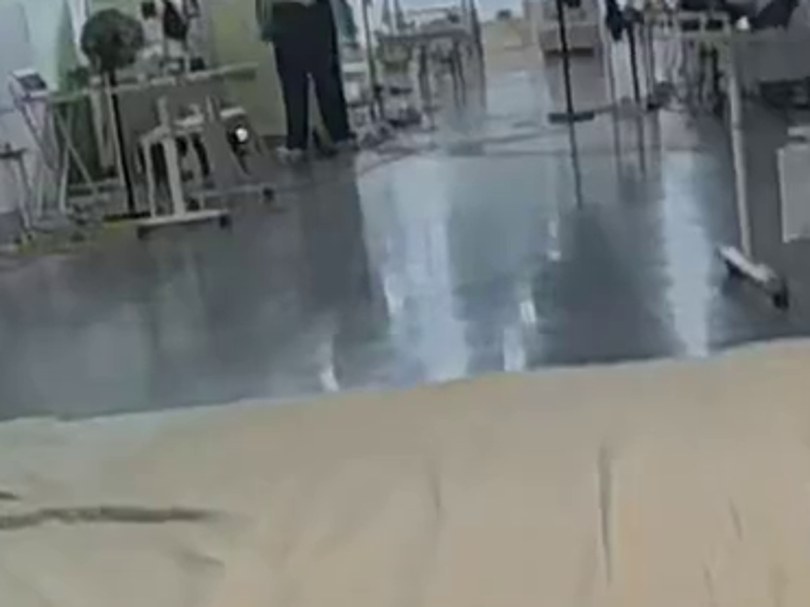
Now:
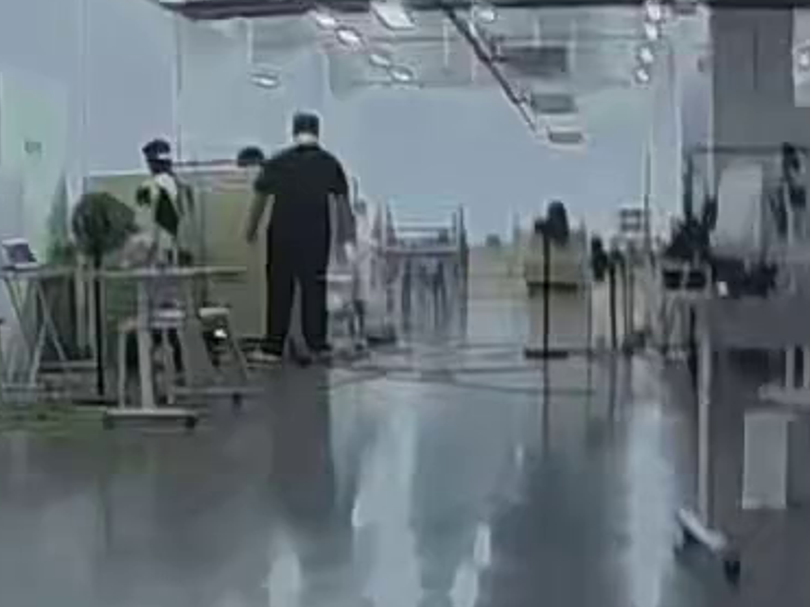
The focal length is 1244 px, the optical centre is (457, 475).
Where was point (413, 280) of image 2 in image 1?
[428, 61]
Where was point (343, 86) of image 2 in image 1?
out of view
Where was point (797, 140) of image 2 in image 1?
out of view
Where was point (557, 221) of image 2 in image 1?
out of view
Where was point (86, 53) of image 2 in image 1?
out of view
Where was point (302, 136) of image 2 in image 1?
out of view
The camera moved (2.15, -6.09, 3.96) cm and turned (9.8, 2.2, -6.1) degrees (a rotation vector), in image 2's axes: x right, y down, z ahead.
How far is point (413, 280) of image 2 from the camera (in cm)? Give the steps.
Match in image 1: (428, 61)
Lens distortion: too large to triangulate
Depth by eye: about 733.2 cm
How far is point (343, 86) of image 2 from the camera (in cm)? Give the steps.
Match in image 1: out of view, so can't triangulate
Depth by eye: about 763.2 cm
